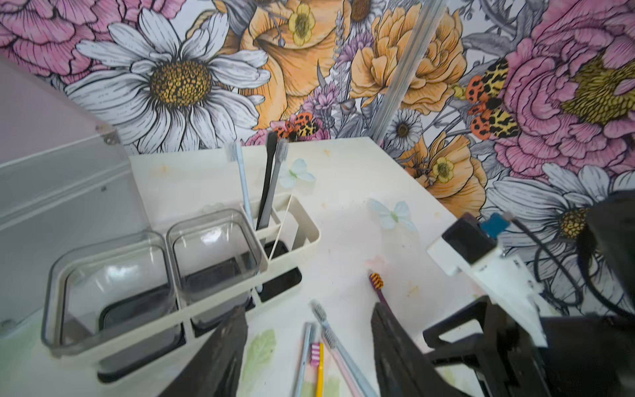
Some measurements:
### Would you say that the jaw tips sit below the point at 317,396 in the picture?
No.

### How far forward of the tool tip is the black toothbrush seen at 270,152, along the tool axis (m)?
Approximately 0.160 metres.

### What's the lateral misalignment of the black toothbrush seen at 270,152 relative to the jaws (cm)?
4.2 centimetres left.

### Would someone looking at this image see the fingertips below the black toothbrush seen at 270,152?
Yes.

